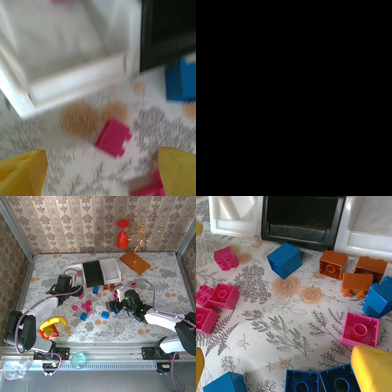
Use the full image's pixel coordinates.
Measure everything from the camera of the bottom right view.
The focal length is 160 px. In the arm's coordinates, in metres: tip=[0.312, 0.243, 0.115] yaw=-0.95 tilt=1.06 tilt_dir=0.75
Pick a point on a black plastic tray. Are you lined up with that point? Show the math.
Black plastic tray: at (297, 233)
Spot straight below the gripper: (295, 375)
Offset right in the image ≈ 0.022 m
Offset up in the image ≈ 0.184 m
Image right, in the arm's axes = (cos(yaw), sin(yaw)) = (cos(-0.95), sin(-0.95)) = (0.582, -0.813)
Image up, in the arm's axes = (-sin(yaw), cos(yaw)) = (0.813, 0.582)
Move = offset right · image right + offset up · image up = 0.022 · (0.582, -0.813) + 0.184 · (0.813, 0.582) = (0.162, 0.089) m
Target = tip + move = (0.312, 0.243) + (0.162, 0.089) = (0.474, 0.332) m
Distance to move = √(0.162² + 0.089²) = 0.185 m
Lined up (within 0.02 m)? 0.185 ≥ 0.02, so no
